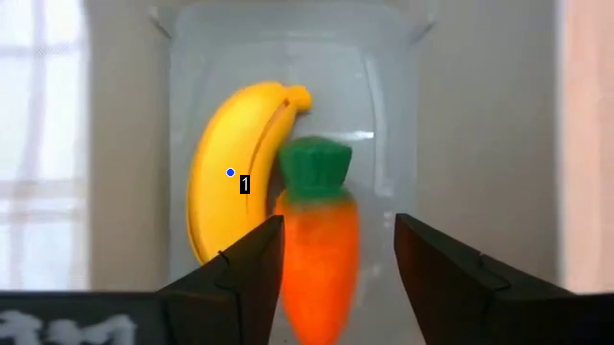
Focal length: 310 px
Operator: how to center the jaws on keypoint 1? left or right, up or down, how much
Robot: Left 41 mm, up 13 mm
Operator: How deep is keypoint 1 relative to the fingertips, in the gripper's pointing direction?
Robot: ~19 mm
